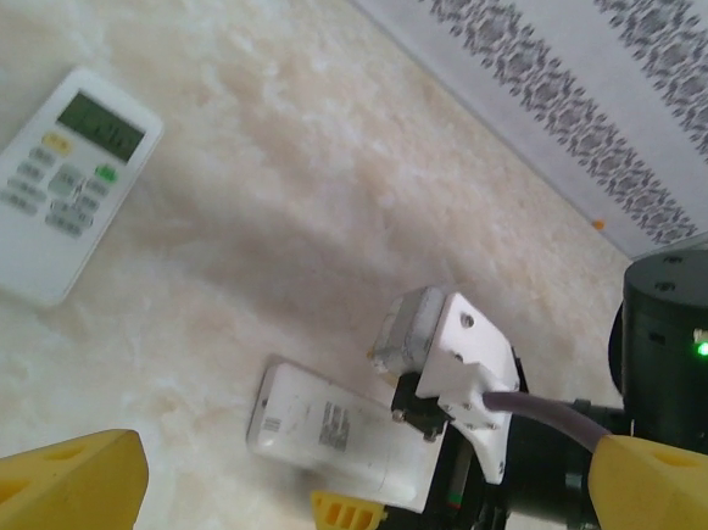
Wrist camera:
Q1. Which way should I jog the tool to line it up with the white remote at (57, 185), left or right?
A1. left

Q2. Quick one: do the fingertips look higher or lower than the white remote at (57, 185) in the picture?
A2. lower

